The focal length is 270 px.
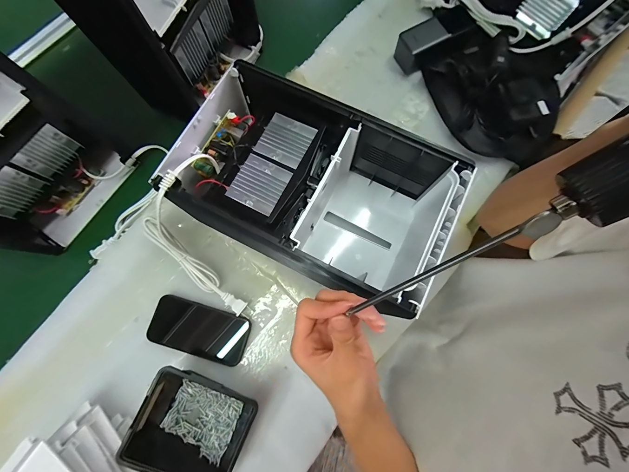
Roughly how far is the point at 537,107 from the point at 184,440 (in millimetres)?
781

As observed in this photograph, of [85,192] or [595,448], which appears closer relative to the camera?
[595,448]

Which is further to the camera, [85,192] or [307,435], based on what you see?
[85,192]

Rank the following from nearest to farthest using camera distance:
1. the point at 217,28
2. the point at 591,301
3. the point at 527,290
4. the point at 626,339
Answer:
the point at 626,339 → the point at 591,301 → the point at 527,290 → the point at 217,28

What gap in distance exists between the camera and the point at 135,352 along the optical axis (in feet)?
1.408

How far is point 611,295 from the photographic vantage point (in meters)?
0.250

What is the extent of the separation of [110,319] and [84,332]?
40mm

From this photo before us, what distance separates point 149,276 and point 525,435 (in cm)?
51.2

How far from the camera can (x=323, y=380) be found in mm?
242

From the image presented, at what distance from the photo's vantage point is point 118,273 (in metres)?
0.429

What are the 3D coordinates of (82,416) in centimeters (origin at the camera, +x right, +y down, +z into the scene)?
(-31.2, 24.3, 36.4)

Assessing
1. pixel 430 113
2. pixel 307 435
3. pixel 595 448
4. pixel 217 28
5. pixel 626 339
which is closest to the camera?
pixel 595 448

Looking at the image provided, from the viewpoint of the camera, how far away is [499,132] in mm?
473

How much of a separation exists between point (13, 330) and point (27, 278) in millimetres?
264

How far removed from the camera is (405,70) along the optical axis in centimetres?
52.1

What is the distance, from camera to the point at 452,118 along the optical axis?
49.2cm

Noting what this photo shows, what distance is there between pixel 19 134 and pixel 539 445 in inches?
25.39

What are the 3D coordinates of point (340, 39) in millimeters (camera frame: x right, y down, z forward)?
(51, -380, 523)

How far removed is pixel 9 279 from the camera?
1.375 metres

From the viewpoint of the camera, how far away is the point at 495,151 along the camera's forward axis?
48.5 cm

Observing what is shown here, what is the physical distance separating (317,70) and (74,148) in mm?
428

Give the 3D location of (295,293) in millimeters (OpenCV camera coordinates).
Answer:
(-30, 91, 429)

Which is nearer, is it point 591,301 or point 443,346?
point 591,301
